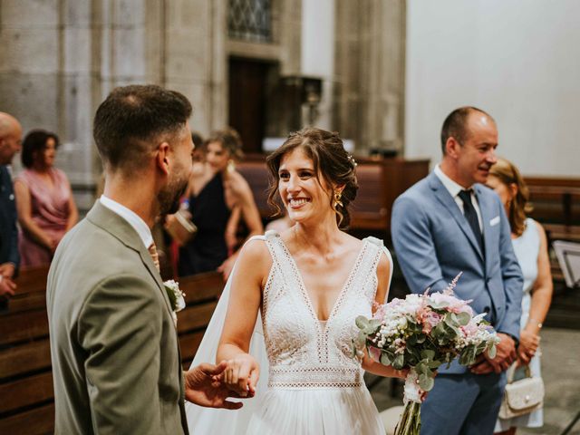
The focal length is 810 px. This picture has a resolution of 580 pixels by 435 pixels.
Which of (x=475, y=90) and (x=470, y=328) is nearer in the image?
(x=470, y=328)

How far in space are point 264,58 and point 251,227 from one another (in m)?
7.82

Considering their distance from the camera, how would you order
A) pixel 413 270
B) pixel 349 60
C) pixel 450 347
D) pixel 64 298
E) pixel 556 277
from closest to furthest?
pixel 64 298 → pixel 450 347 → pixel 413 270 → pixel 556 277 → pixel 349 60

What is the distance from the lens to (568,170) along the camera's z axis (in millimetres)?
11594

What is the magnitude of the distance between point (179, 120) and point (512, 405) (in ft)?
8.63

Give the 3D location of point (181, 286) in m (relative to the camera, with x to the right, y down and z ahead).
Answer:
(-0.64, 0.41, 4.79)

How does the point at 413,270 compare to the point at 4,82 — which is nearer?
the point at 413,270

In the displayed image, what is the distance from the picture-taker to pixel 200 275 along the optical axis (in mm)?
4980

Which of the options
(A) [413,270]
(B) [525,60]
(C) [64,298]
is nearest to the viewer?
(C) [64,298]

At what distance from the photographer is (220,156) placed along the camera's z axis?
6004 millimetres

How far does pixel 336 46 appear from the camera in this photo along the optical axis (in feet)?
47.9

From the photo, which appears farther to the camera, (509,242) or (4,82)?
(4,82)

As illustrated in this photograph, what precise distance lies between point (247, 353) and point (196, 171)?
416cm

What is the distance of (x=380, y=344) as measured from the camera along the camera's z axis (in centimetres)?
246

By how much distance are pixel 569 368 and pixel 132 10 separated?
591 centimetres

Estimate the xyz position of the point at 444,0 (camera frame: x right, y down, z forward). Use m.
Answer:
(2.28, -3.20, 11.95)

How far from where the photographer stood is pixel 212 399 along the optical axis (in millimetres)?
2291

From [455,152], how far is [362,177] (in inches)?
264

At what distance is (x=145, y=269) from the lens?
5.68 feet

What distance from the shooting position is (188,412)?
290 cm

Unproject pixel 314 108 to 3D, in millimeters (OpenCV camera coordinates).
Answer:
(429, -1879, 13953)

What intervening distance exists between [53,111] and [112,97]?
760cm

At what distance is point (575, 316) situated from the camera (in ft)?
27.4
